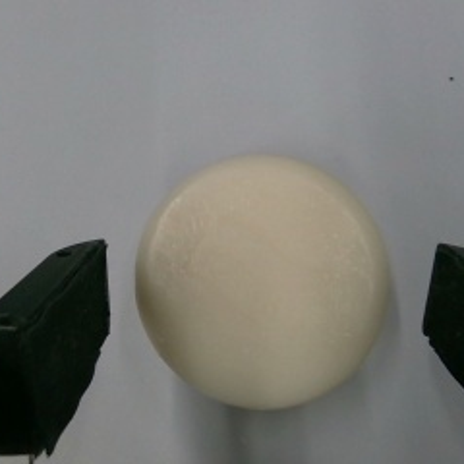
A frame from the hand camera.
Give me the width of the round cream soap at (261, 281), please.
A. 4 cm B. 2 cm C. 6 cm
C.
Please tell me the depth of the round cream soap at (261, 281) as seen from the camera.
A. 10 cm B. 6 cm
A.
